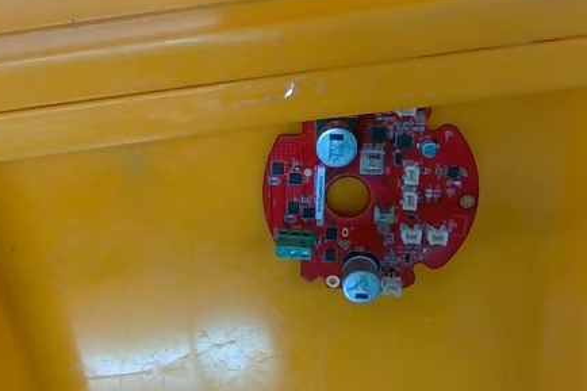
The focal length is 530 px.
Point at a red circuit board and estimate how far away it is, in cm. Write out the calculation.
Position in the image: (388, 232)
Opposite edges: (266, 221), (477, 194)
Size in pixels = sqrt((477 - 266)**2 + (221 - 194)**2) = 213 px
Physical size ~ 9.1 cm
Distance from the camera = focal length * physical size / size in pixels = 530 * 9.1 / 213 = 22.6 cm
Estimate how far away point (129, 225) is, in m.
0.247
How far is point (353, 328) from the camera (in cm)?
26.6
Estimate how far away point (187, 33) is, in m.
0.158
